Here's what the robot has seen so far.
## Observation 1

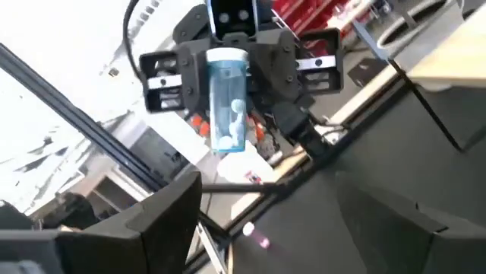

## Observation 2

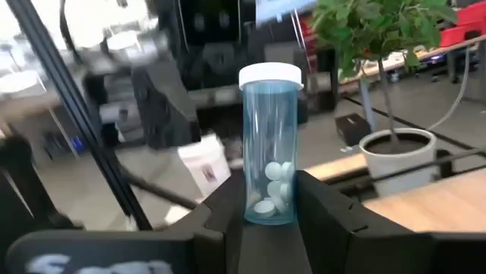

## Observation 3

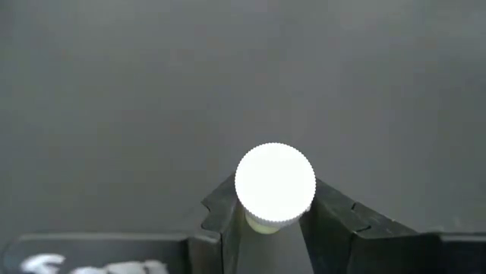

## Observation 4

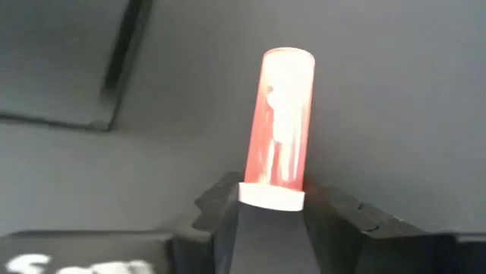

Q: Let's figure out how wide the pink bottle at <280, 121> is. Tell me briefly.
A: The width across the pink bottle at <280, 121> works out to 2.4 centimeters.
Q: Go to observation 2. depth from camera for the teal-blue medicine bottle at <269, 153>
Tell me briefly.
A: In camera coordinates, the teal-blue medicine bottle at <269, 153> has a depth of 9.8 centimeters.
